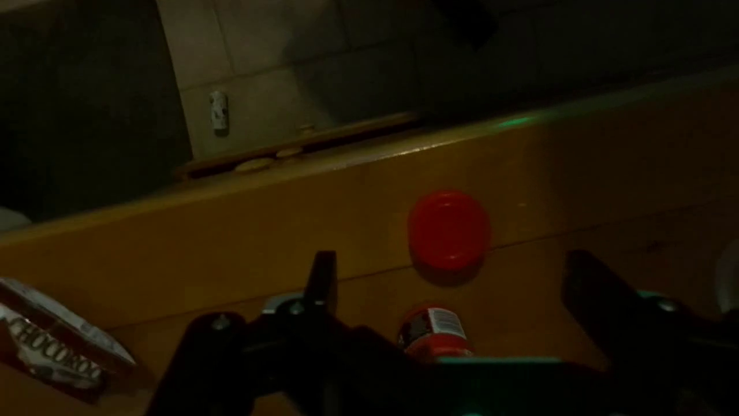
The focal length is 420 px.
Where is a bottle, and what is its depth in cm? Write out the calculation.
Pixel: (434, 333)
Edge pixels: (397, 339), (463, 329)
Apparent span = √((463 − 397)² + (339 − 329)²) = 67 px
Actual span ≈ 4.6 cm
Depth = focal length × actual span ÷ apparent span = 420 × 4.6 ÷ 67 = 28.8 cm
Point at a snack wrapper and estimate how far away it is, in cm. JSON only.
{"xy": [58, 341], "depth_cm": 27.3}
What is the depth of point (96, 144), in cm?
118.3
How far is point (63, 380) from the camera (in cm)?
29.8
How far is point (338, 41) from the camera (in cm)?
114.4
